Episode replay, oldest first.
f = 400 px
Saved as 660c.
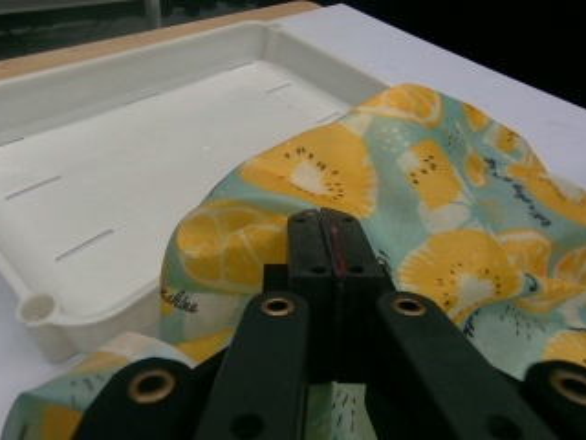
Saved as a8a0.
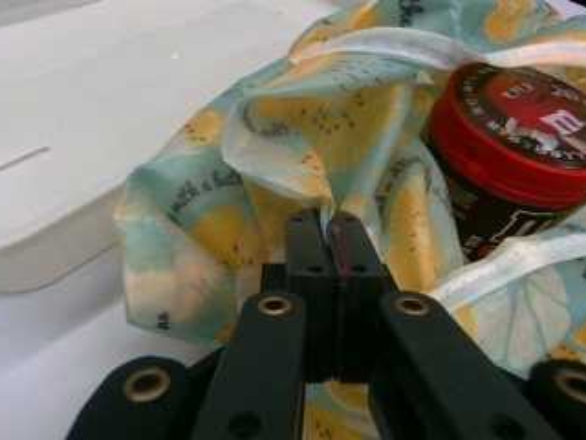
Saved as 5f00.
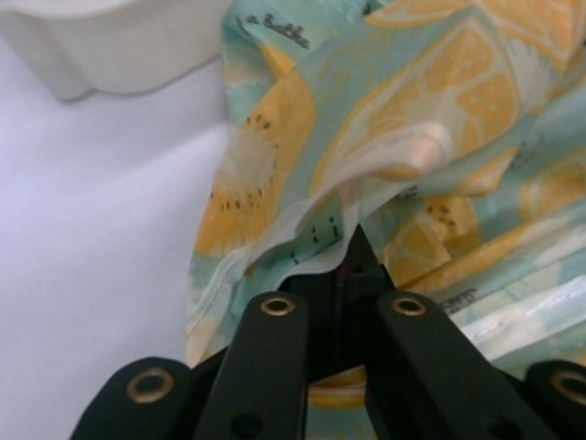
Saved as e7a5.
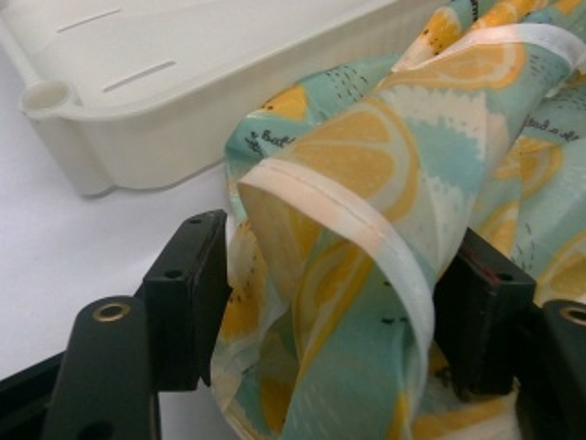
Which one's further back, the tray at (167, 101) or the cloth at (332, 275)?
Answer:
Looks like the tray.
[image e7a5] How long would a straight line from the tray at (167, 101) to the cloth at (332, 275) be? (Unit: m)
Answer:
Just about 0.078 meters.
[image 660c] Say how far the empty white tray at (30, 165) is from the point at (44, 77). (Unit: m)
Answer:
That's roughly 0.068 meters.
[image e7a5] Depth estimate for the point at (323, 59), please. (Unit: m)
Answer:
Estimated at 0.145 meters.
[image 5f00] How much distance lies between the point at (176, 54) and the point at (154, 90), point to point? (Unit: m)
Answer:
roughly 0.016 meters
